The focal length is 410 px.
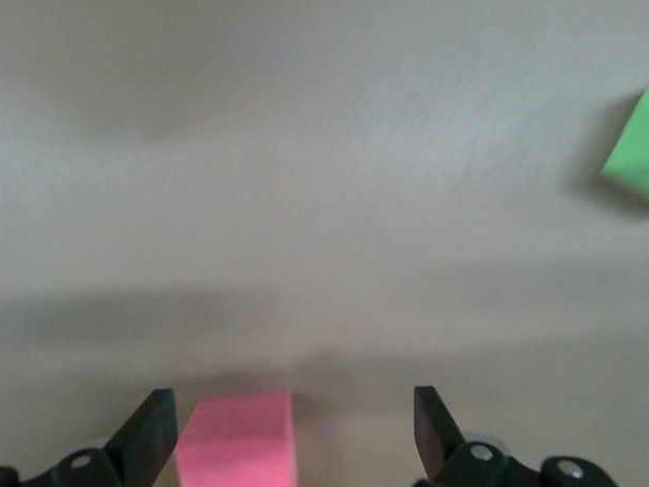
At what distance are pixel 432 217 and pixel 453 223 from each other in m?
0.01

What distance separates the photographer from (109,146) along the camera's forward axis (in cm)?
25.4

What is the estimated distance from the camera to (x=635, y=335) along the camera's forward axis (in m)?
0.28

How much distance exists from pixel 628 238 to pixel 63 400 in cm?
39.6

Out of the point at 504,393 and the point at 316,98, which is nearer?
the point at 316,98

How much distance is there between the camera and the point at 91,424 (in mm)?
266

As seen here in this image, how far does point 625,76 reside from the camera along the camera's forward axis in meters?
0.27

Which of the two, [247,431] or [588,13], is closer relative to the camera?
[247,431]

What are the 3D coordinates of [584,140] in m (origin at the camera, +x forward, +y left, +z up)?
(0.268, -0.174, 0.069)

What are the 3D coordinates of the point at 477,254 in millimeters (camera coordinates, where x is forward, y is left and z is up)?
(270, -102, -7)

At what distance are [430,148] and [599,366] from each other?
19.3 centimetres

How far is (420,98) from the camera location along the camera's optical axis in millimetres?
261

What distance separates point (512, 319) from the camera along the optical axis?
0.902ft

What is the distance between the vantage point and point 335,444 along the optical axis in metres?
0.28

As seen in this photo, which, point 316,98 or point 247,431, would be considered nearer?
point 247,431

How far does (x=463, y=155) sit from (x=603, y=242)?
0.12 metres

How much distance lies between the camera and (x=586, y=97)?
0.27m
